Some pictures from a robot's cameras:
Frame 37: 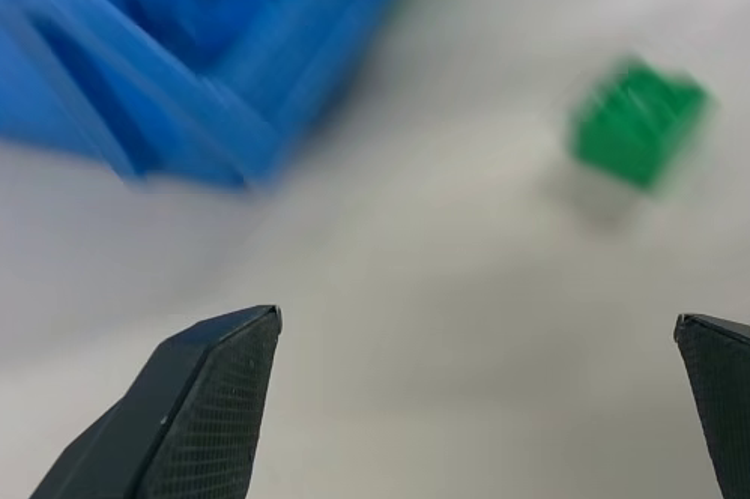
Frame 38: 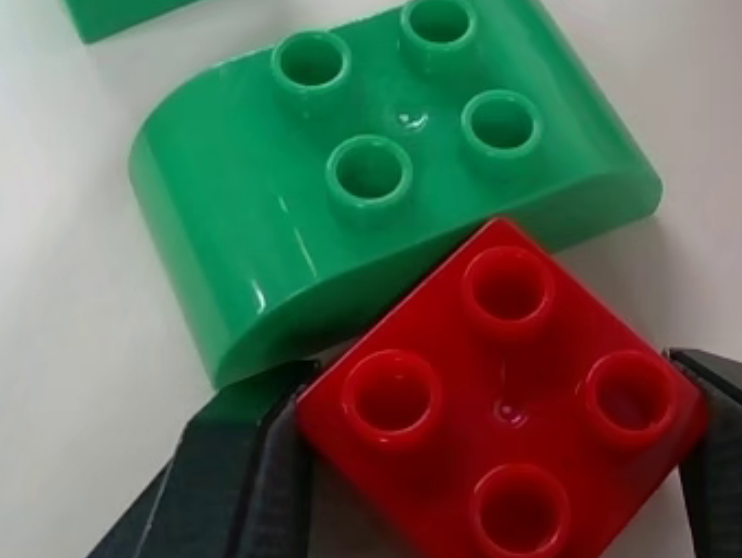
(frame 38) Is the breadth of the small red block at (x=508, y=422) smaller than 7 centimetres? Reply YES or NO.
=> YES
